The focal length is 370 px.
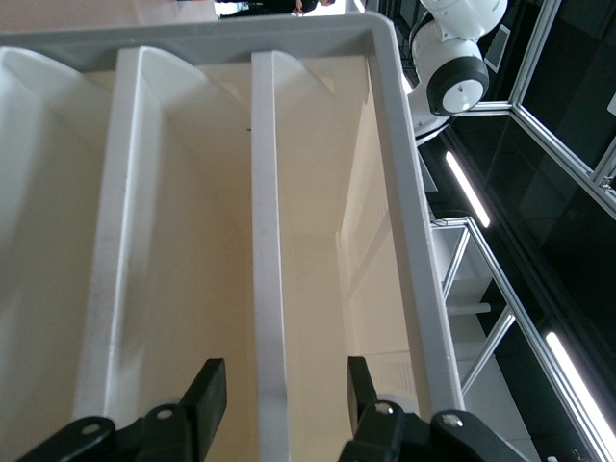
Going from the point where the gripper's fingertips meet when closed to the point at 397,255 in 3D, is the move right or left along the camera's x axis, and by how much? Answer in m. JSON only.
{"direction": "right", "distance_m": 0.048}

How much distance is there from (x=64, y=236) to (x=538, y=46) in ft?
5.419

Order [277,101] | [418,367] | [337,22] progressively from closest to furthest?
[418,367], [337,22], [277,101]

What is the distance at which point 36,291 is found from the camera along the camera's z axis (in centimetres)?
19.2

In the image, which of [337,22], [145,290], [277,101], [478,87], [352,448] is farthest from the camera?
[478,87]

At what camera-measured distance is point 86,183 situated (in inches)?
9.51

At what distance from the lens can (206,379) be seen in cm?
13.9

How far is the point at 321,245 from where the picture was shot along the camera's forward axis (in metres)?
0.486

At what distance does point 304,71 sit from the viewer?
21.2 cm

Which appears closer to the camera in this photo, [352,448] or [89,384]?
[352,448]

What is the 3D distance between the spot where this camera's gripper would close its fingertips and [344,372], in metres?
0.299

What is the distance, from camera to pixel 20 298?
0.183 meters

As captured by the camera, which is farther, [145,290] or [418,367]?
[145,290]

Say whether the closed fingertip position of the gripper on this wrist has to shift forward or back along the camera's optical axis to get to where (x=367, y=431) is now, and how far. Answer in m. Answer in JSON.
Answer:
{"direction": "back", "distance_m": 0.063}

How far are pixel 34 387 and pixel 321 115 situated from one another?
8.69 inches

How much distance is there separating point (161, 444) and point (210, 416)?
4.3cm

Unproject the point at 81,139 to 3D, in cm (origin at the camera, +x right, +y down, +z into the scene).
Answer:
(-14.8, -6.2, 23.9)

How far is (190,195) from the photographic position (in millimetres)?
251

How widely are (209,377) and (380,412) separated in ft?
0.215

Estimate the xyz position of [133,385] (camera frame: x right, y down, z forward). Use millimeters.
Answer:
(-75, 63, 156)

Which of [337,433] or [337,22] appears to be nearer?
[337,22]

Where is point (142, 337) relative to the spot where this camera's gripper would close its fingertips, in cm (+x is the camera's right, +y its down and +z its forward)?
(-6.6, -1.6, 0.4)

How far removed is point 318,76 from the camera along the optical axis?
21.9 cm

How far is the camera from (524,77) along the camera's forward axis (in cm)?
141.4

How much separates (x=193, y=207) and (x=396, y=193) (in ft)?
0.493

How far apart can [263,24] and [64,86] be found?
4.55 inches

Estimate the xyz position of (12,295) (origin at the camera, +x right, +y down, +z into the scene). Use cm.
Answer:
(-14.5, 2.9, 18.0)
